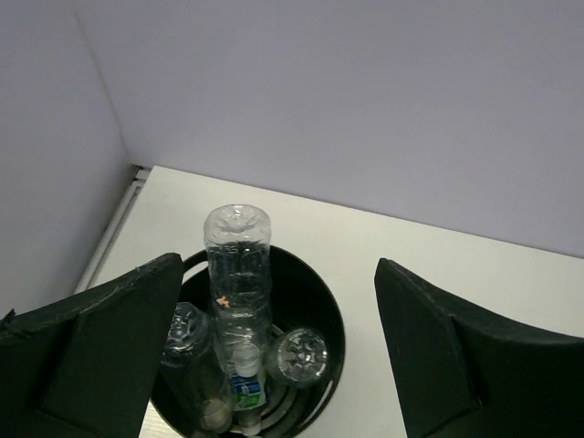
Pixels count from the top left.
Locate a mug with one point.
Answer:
I can't see the mug here.
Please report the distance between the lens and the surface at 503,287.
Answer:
Around 68 cm.
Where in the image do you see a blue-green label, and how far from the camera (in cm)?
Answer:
245,388, 45 cm
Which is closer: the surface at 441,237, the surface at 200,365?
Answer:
Closer: the surface at 200,365
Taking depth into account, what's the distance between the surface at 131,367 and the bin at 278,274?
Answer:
The distance is about 33 cm.
